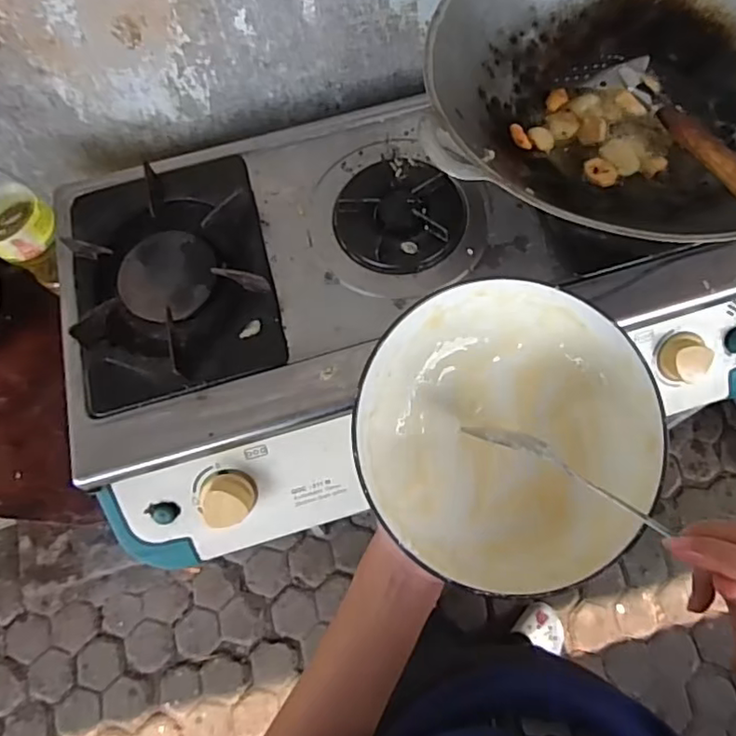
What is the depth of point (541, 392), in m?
0.33
